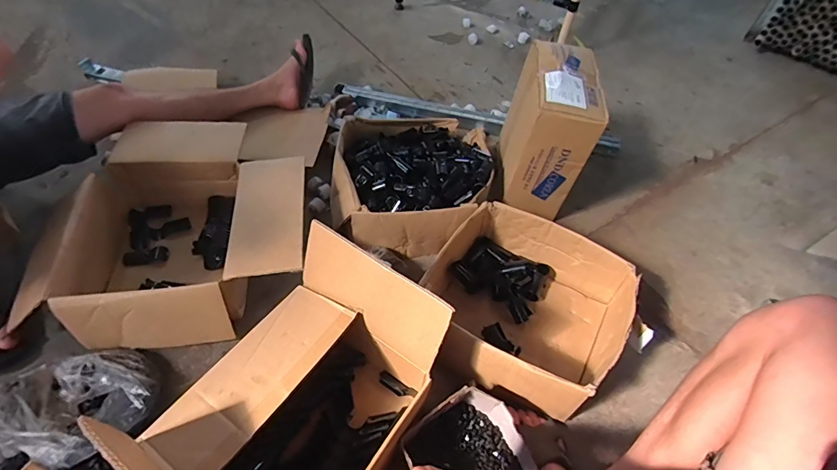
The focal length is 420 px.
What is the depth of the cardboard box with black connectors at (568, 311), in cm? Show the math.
Opposite edges: (433, 261), (621, 354)
True size ≈ 40.2 cm
Apparent size = √((621 - 433)² + (354 - 261)²) = 210 px
Depth = focal length · true size / apparent size = 420 · 40.2 / 210 = 80.4 cm
